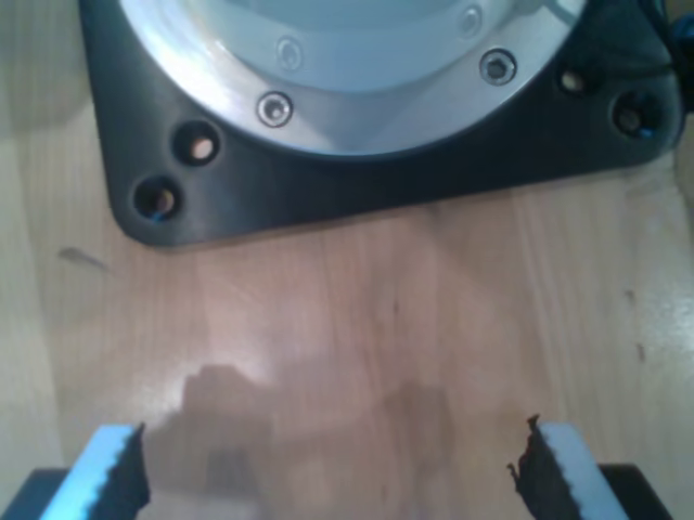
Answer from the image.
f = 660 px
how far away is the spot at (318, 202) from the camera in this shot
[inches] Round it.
7
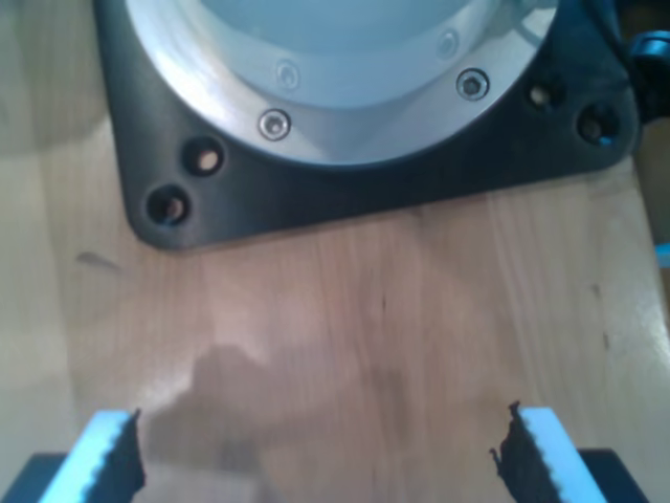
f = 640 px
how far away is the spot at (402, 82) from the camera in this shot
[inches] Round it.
5
